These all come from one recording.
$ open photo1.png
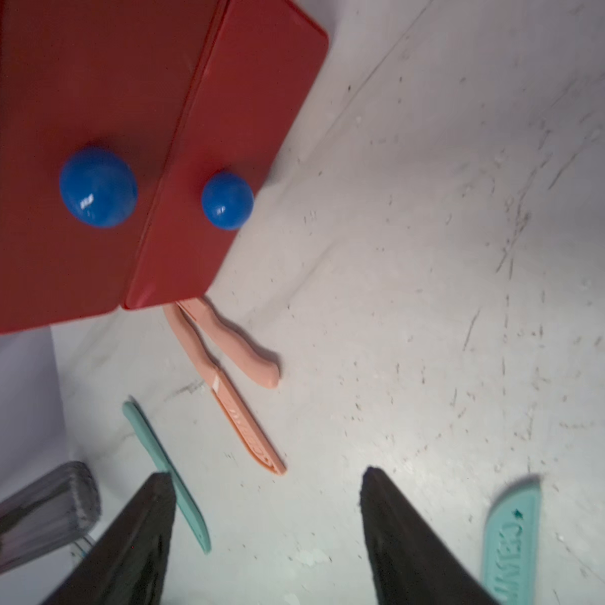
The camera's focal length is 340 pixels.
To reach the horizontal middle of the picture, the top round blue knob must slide right.
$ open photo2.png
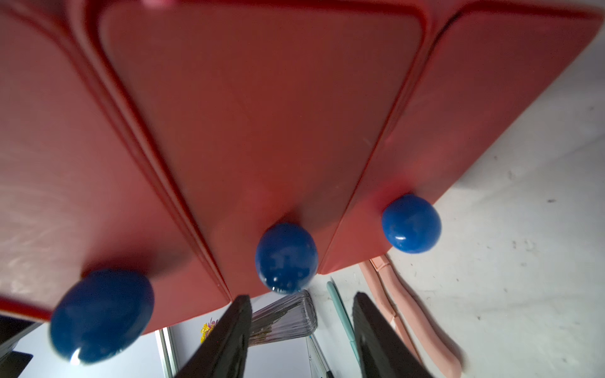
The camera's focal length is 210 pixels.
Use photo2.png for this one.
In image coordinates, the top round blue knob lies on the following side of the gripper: right.
